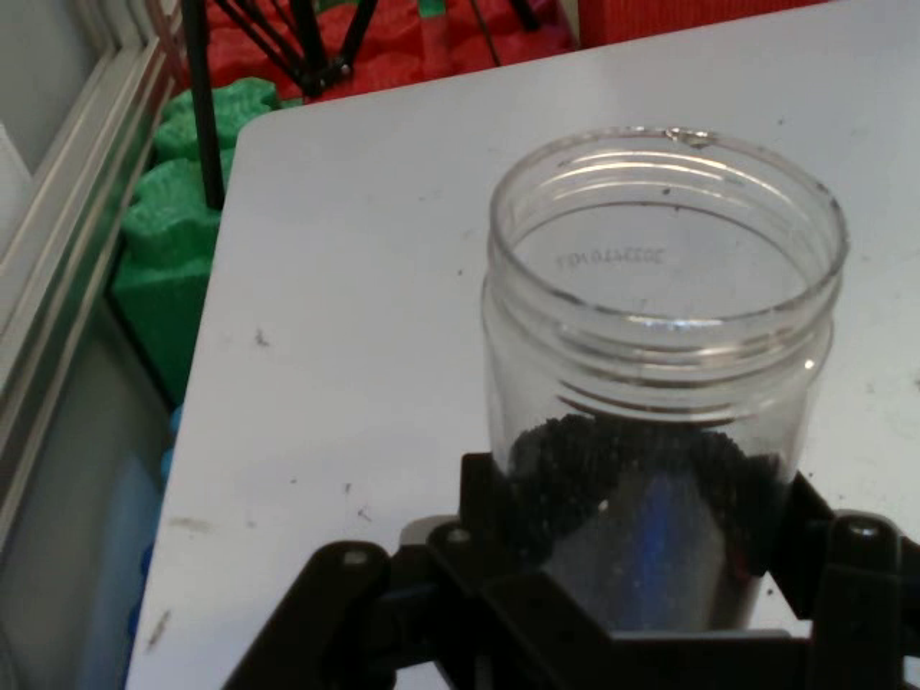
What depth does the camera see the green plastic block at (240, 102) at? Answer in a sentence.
From where the picture was taken, the green plastic block at (240, 102) is about 88.1 cm away.
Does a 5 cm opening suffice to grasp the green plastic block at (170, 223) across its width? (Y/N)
N
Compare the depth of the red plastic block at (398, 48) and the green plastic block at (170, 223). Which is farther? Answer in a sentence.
Out of the red plastic block at (398, 48) and the green plastic block at (170, 223), the one further from the camera is the red plastic block.
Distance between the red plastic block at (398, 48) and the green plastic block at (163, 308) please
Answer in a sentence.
The segment joining the red plastic block at (398, 48) and the green plastic block at (163, 308) has a length of 39.1 cm.
